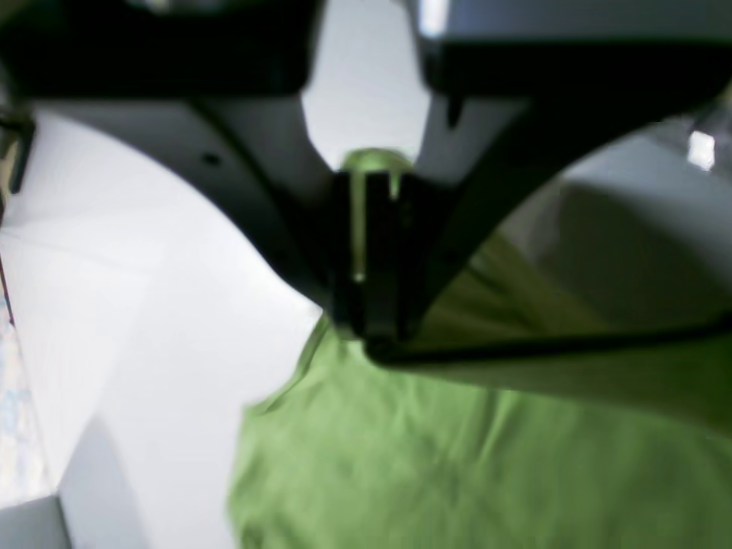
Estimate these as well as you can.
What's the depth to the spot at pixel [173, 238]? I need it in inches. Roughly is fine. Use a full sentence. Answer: In this image, the depth of the spot at pixel [173, 238] is roughly 18in.
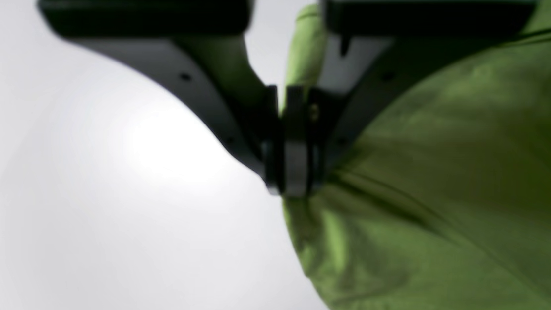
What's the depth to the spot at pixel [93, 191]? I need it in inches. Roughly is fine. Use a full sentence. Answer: In this image, the depth of the spot at pixel [93, 191] is roughly 10in.
